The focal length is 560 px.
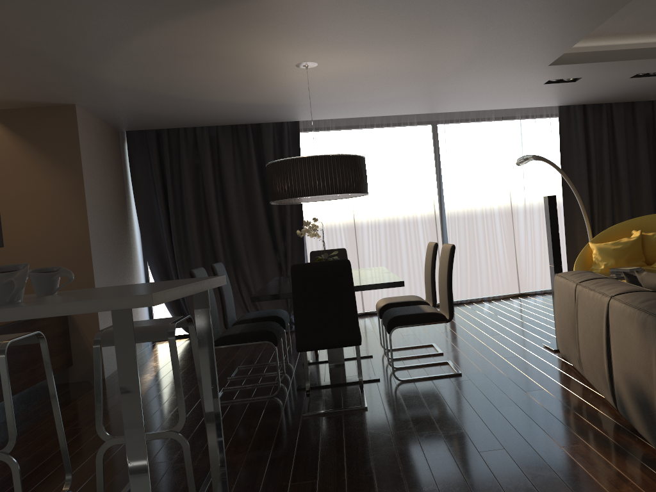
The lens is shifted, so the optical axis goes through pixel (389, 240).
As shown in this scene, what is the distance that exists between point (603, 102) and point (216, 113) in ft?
16.1

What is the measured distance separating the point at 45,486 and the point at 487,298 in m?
5.76

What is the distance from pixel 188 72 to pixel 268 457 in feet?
9.95

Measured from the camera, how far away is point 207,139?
22.1 feet

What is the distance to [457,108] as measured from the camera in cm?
691

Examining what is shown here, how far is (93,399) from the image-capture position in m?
4.45

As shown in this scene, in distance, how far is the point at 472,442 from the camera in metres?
2.88

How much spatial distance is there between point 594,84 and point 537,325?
2.77 metres

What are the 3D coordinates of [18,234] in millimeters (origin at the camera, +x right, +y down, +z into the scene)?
(-3329, -56, 5048)

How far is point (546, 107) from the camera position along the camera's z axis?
7869mm

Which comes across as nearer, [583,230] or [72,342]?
[72,342]

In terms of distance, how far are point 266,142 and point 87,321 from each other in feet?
9.55

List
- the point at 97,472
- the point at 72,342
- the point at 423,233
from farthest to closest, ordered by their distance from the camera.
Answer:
1. the point at 423,233
2. the point at 72,342
3. the point at 97,472

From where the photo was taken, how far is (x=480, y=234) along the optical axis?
25.2 feet

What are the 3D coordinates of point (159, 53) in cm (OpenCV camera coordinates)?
(-162, -131, 396)

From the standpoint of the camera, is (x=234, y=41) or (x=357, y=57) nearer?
(x=234, y=41)

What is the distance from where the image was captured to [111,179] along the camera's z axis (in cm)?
594

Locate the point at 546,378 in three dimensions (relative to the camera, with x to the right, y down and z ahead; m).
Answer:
(1.07, 0.95, 3.86)

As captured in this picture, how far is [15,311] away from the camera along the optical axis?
68.6 inches

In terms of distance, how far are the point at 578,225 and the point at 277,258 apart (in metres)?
4.00

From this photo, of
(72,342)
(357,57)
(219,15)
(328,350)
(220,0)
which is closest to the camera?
(220,0)

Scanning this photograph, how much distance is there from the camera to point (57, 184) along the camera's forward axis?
5074 millimetres

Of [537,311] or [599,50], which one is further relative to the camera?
[537,311]
